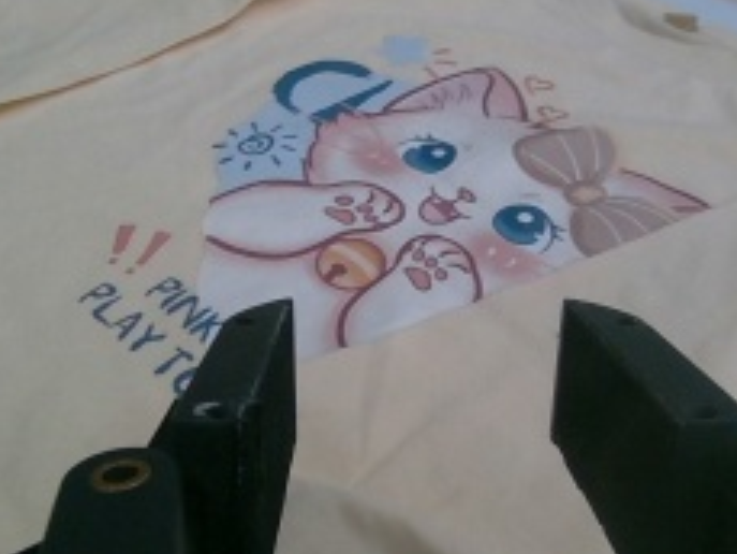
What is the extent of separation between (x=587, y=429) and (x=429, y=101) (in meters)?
0.231

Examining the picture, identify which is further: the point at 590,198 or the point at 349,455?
the point at 590,198

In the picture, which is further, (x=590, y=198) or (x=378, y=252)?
(x=590, y=198)

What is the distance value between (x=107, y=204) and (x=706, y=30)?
290mm

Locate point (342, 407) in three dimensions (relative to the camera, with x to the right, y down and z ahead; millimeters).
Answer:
(-7, 37, 194)

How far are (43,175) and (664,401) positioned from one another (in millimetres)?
245

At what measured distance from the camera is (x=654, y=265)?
23.8 centimetres

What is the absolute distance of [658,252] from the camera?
24.3cm

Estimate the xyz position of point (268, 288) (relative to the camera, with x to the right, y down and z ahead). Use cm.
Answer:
(-3.2, 0.4, 22.4)

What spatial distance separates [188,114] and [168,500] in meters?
0.250

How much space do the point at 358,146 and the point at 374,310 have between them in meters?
0.087

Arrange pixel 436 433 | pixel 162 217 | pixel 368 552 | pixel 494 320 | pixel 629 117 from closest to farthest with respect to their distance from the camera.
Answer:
1. pixel 368 552
2. pixel 436 433
3. pixel 494 320
4. pixel 162 217
5. pixel 629 117

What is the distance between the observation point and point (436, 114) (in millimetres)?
297

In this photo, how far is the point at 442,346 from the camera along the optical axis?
0.690ft

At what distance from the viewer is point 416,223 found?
0.249m

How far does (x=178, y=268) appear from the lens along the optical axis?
0.229 meters

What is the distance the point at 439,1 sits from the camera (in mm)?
370

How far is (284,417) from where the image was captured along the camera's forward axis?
0.320 ft

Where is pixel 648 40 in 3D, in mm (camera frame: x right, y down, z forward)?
(134, -113, 342)

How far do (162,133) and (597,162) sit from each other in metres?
0.172

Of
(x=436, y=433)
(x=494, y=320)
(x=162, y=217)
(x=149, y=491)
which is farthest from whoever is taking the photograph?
(x=162, y=217)

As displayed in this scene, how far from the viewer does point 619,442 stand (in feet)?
0.276

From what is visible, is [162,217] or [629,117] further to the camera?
[629,117]
